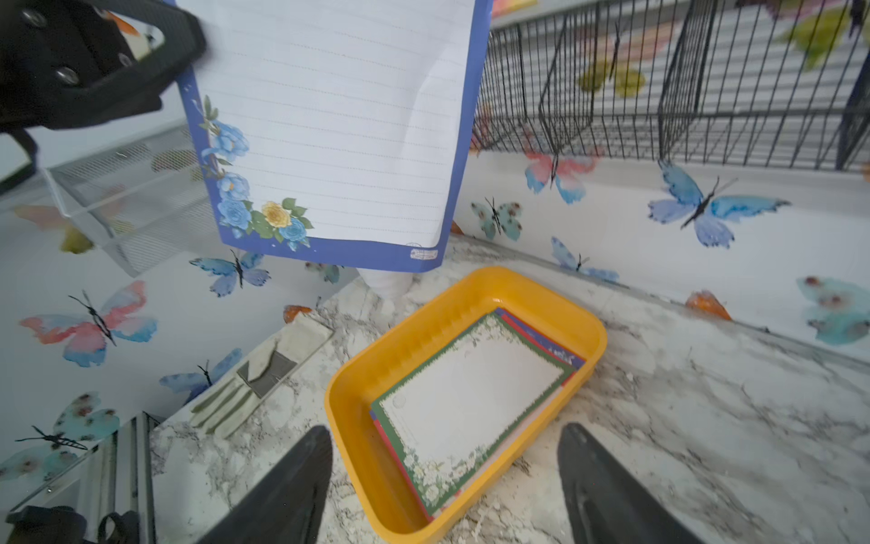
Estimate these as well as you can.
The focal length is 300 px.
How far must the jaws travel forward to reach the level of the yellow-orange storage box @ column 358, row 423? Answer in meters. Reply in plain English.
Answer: The along-axis distance from the fingertips to the yellow-orange storage box @ column 358, row 423 works out to 0.238 metres.
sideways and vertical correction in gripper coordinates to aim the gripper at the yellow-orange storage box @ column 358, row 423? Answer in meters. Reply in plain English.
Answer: The in-plane displacement from the gripper axis to the yellow-orange storage box @ column 358, row 423 amounts to 0.117 metres to the left and 0.293 metres down.
